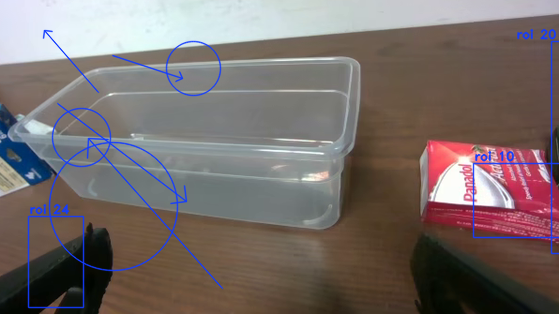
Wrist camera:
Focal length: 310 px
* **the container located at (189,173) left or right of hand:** Left.
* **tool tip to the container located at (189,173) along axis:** 13.2 centimeters.
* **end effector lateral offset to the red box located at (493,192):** 16.6 centimeters to the right.
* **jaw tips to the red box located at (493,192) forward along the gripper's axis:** 11.2 centimeters.
